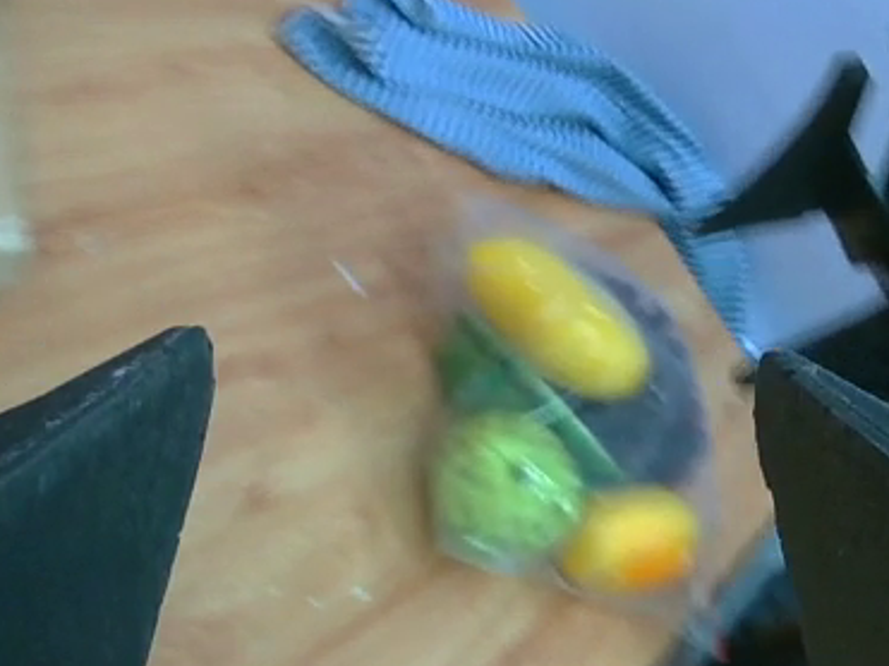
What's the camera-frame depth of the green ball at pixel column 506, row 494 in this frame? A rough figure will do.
Roughly 47 cm.
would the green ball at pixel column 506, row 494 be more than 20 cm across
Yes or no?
No.
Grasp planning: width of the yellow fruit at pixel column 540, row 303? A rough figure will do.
Roughly 6 cm.
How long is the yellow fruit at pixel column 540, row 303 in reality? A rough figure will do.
Roughly 12 cm.
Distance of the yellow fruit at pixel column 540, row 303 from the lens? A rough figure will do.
Roughly 52 cm.
